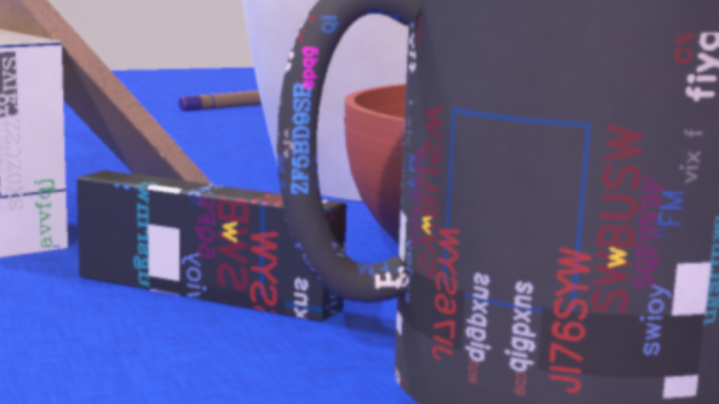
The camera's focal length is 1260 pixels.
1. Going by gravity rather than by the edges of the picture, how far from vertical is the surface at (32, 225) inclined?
0 degrees.
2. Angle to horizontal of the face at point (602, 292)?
90 degrees.
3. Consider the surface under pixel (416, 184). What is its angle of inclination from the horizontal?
90 degrees.
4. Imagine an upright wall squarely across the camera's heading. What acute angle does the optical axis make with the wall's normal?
12 degrees.
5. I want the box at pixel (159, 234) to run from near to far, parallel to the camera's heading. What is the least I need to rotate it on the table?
64 degrees.
